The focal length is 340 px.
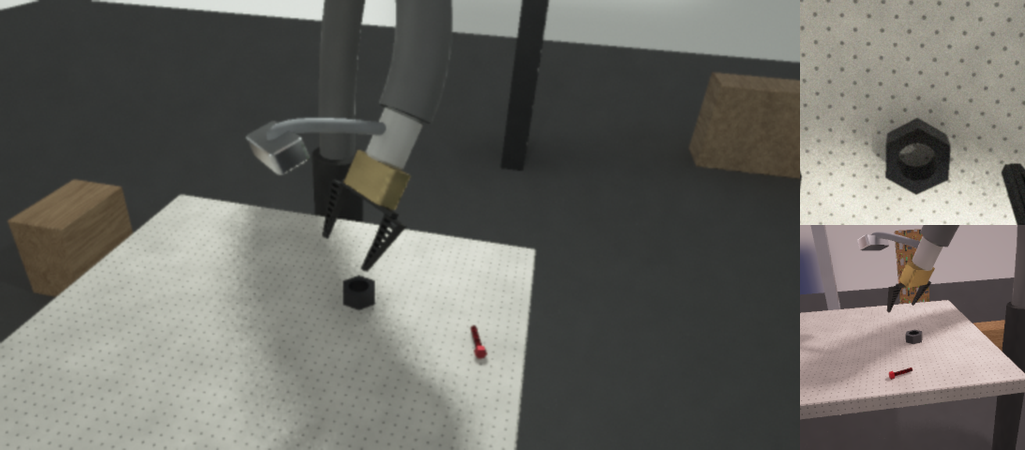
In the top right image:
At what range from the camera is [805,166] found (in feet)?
0.756

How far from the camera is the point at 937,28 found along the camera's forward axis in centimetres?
20.7

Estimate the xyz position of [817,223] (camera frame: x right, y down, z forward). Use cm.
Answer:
(-6.9, 8.1, 24.3)

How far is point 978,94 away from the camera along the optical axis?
0.720 ft

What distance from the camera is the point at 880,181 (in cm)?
23.5

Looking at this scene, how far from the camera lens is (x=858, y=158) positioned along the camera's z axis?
0.753 feet

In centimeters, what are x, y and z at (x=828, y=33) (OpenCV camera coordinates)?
(-5.1, -4.8, 20.6)

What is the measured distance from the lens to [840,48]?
8.21 inches

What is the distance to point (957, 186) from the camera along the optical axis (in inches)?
9.33

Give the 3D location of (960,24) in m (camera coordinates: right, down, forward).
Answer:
(0.028, -0.051, 0.207)

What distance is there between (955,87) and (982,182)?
6.8 cm

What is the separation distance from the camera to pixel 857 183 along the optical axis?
0.770ft

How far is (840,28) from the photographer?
20.5 cm
